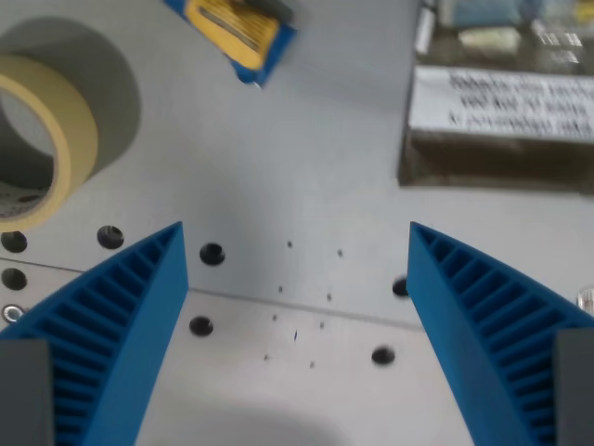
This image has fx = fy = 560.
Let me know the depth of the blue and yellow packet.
0.310m.
